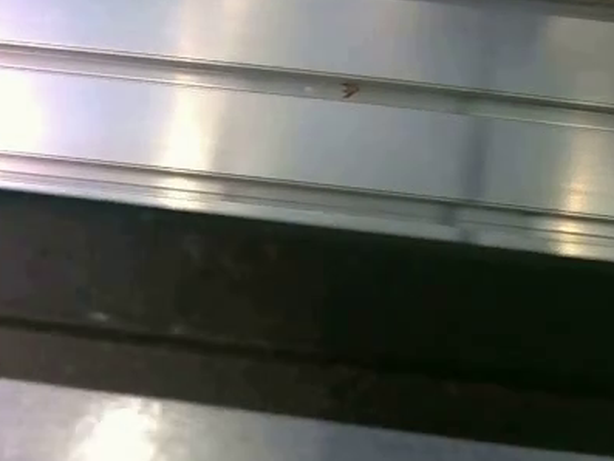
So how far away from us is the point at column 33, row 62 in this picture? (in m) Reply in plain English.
The distance between the lens and the point at column 33, row 62 is 0.222 m.
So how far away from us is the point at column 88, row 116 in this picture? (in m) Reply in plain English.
The distance between the lens and the point at column 88, row 116 is 0.221 m.
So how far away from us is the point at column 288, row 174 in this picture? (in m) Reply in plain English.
The distance between the lens and the point at column 288, row 174 is 0.221 m.
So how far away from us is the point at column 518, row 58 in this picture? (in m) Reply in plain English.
The distance between the lens and the point at column 518, row 58 is 0.220 m.
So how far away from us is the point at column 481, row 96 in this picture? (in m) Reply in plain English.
The distance between the lens and the point at column 481, row 96 is 0.222 m.
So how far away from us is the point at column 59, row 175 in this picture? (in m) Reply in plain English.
The distance between the lens and the point at column 59, row 175 is 0.219 m.
